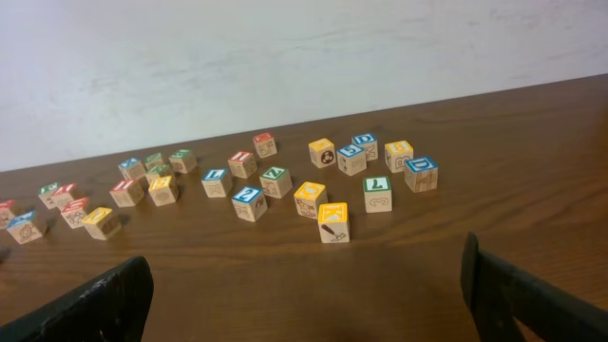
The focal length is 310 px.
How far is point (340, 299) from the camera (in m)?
0.27
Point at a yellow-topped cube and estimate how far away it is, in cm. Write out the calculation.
Location: (311, 194)
Endpoints: (300, 214), (318, 184)
Apparent size = √((318 - 300)² + (214 - 184)²) = 35 px
True size ≈ 4.3 cm
Distance from the camera = focal length × true size / apparent size = 310 × 4.3 / 35 = 38.1 cm
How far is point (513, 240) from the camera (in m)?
0.29
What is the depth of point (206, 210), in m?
0.42
